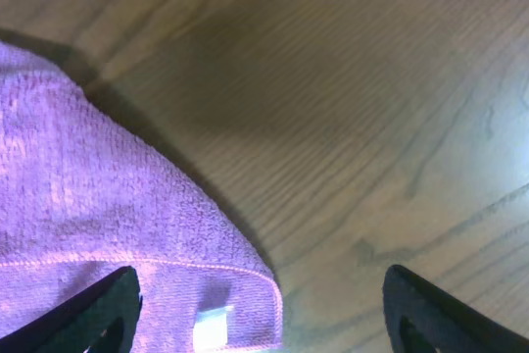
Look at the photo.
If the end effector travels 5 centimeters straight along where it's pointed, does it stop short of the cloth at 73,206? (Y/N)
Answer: Y
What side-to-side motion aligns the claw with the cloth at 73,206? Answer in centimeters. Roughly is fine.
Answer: 10 centimeters left
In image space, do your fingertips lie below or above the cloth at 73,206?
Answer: below
